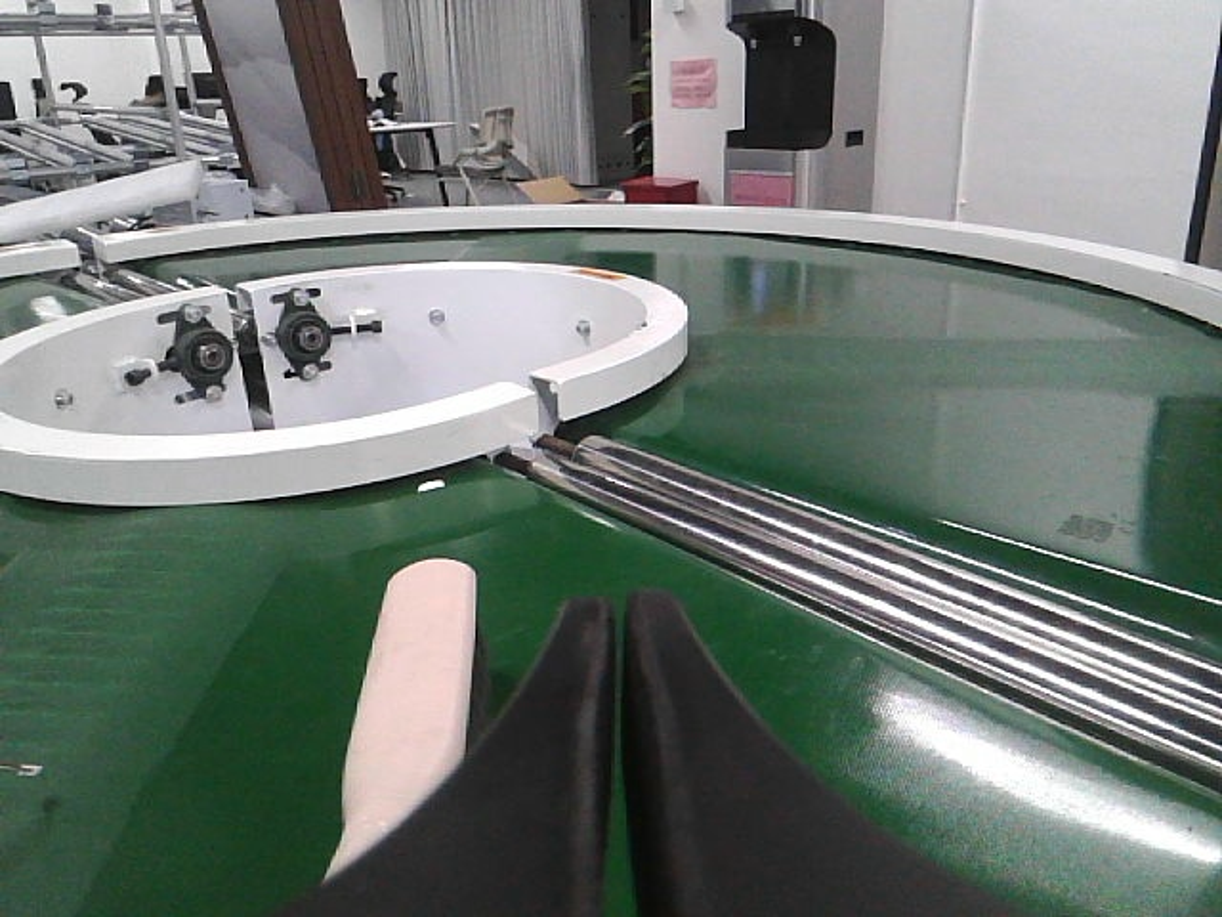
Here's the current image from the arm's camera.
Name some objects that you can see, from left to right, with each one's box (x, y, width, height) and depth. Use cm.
- white curved tray: [0, 264, 687, 242]; 113.4 cm
- metal rod: [59, 271, 82, 33]; 124.2 cm
- metal rod: [105, 267, 76, 29]; 126.7 cm
- black metal valve: [157, 304, 78, 99]; 98.7 cm
- black metal valve: [271, 287, 111, 93]; 107.3 cm
- beige rounded block: [327, 558, 150, 319]; 30.6 cm
- metal rod: [525, 457, 697, 330]; 37.0 cm

